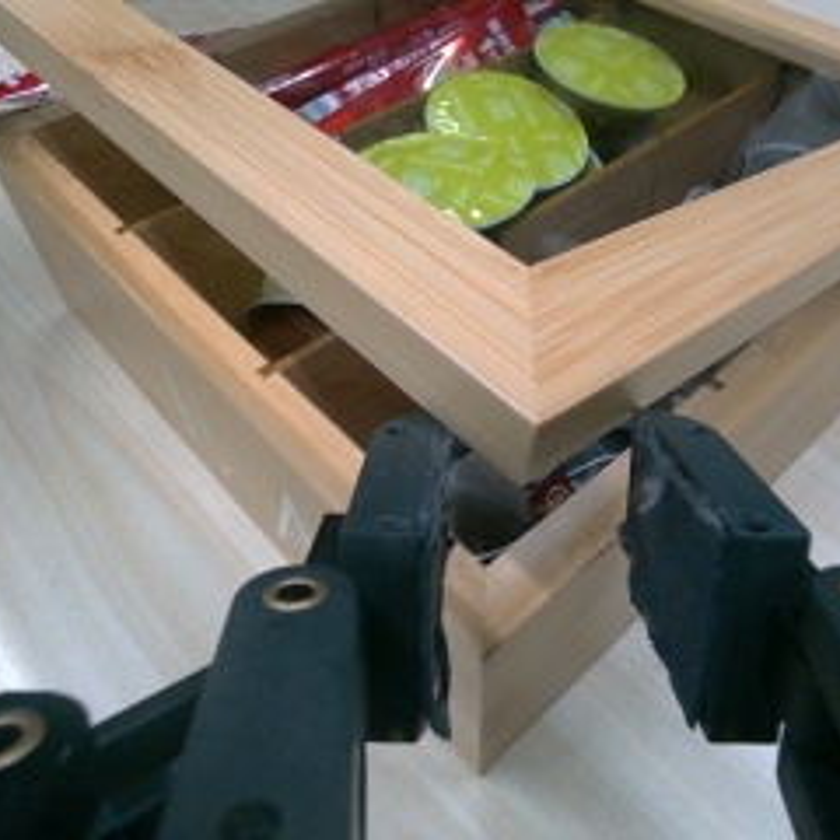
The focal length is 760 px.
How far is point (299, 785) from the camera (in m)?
0.05
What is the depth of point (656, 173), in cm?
23.2
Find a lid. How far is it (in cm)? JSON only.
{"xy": [610, 64], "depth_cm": 25.6}
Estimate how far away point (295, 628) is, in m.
0.06
